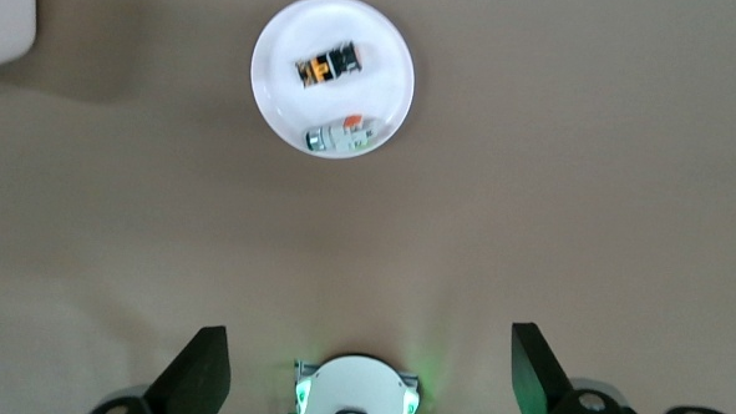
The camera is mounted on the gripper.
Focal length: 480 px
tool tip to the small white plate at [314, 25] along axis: 38.6 centimeters
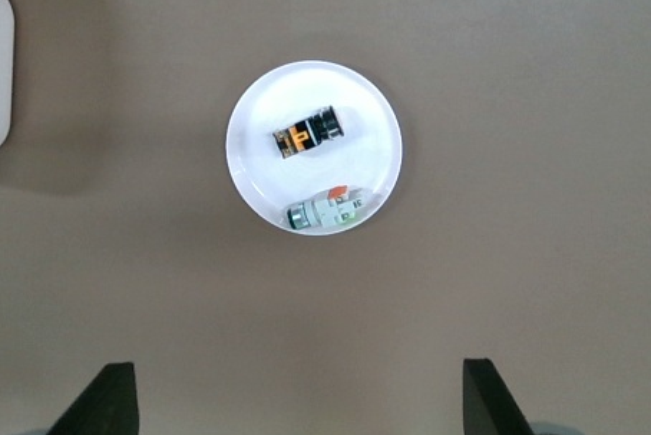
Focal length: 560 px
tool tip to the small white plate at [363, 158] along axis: 42.5 centimeters
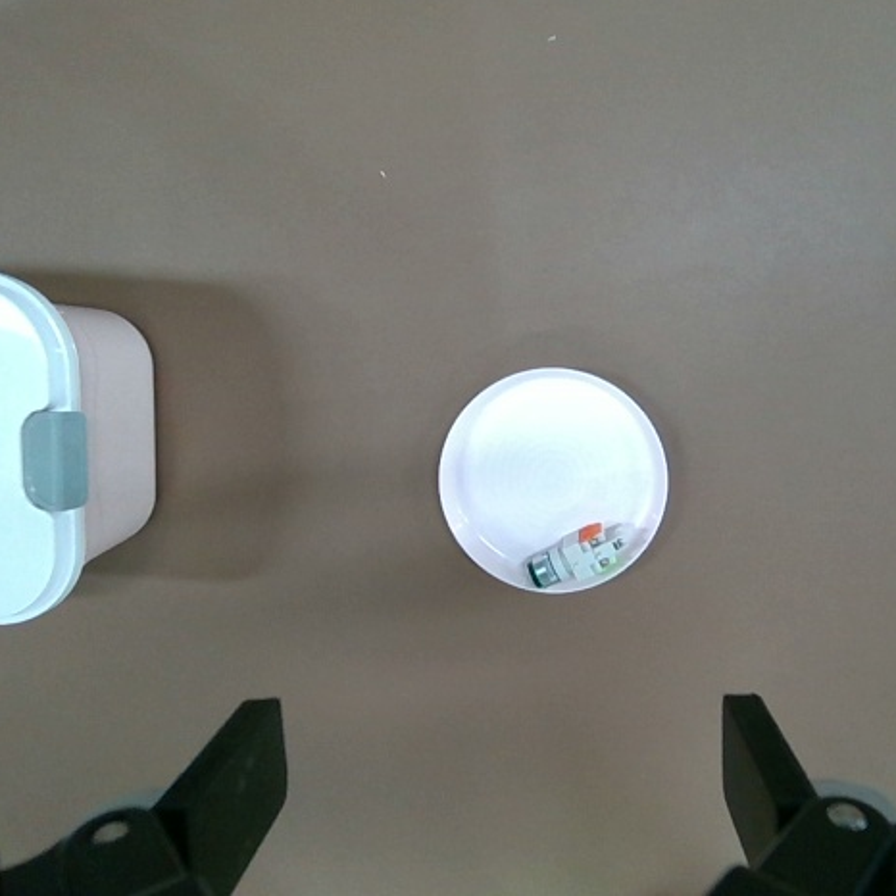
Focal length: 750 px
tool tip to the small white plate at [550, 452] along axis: 44.2 centimeters
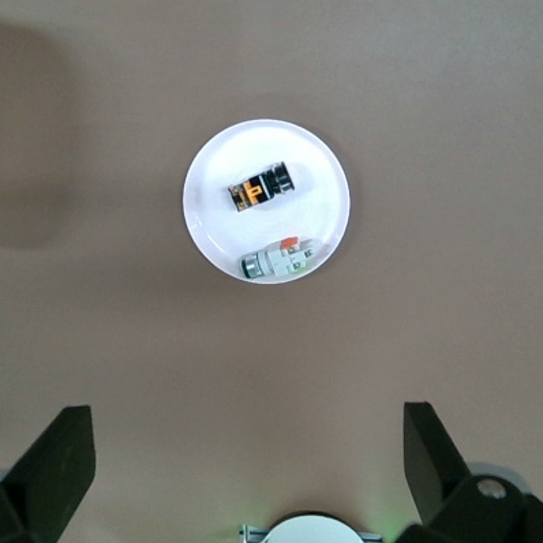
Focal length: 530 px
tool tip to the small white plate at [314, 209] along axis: 43.1 centimeters
